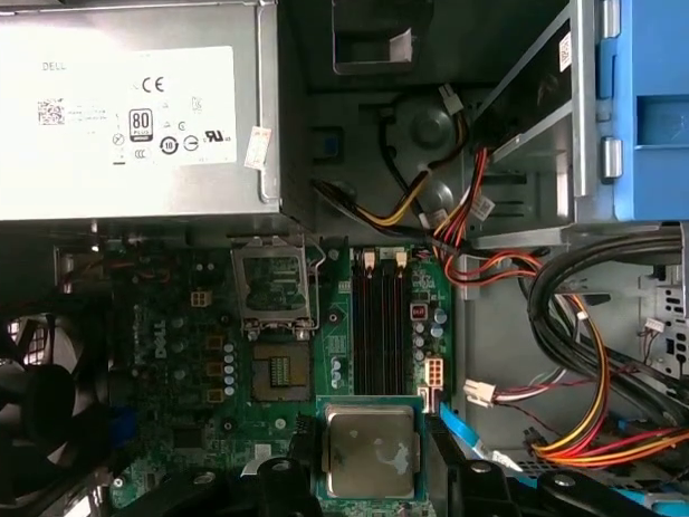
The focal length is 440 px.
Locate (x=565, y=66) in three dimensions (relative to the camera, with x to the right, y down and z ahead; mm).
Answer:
(87, -75, 173)

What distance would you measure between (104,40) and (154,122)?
36mm

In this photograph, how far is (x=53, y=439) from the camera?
20.8cm

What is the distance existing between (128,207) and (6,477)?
0.454ft

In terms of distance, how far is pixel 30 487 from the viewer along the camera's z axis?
205mm

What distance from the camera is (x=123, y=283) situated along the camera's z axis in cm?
29.8

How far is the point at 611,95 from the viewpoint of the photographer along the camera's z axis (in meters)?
0.156

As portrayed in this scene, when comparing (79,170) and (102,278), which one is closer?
(79,170)

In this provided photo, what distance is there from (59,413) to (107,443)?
1.87 inches

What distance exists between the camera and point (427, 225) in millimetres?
302

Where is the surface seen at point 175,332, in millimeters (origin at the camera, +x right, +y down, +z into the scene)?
(-117, 51, 304)

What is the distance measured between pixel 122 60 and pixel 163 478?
0.272 meters

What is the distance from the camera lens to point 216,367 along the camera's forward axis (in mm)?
298

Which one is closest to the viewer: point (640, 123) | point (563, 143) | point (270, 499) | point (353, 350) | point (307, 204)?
point (270, 499)

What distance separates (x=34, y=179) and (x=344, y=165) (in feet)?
0.632

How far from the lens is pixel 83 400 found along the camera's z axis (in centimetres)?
24.8

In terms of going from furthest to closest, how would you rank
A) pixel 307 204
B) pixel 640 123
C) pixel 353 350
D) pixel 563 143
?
pixel 353 350 → pixel 307 204 → pixel 563 143 → pixel 640 123

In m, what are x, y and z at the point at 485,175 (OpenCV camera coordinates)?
(0.096, -0.056, 0.303)

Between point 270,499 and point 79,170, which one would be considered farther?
point 79,170

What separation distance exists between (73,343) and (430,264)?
222 mm

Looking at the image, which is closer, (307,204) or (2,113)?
(2,113)

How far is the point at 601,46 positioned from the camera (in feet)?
0.508

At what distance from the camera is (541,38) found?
7.62 inches
